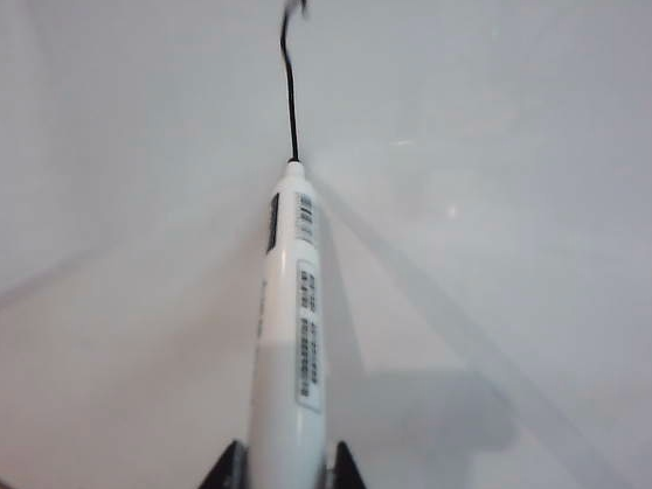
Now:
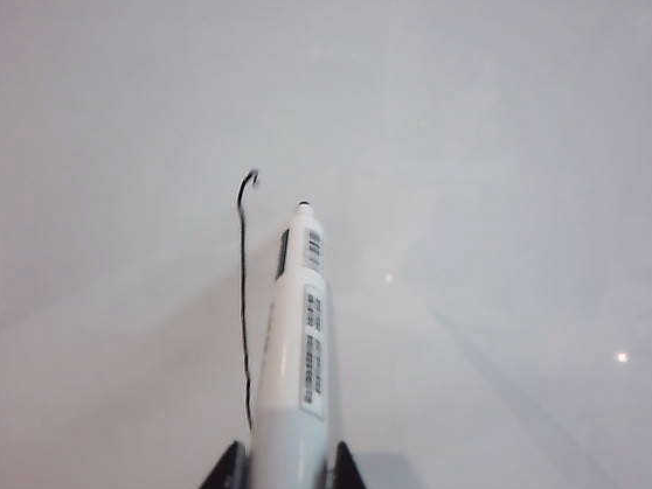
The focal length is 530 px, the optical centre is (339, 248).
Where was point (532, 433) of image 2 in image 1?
out of view
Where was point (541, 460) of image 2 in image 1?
out of view
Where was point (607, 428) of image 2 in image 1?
out of view
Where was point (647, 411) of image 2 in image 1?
out of view
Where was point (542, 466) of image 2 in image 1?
out of view
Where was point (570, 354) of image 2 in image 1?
out of view
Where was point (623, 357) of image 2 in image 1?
out of view
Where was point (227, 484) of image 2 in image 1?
on the gripper
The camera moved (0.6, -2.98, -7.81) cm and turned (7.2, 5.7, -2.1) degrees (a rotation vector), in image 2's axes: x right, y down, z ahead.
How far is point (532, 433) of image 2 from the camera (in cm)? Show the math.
In image 1: out of view, so can't triangulate
Estimated depth ≈ 23.3 cm
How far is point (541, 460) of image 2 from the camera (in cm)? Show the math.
In image 1: out of view, so can't triangulate
Estimated depth ≈ 23.6 cm
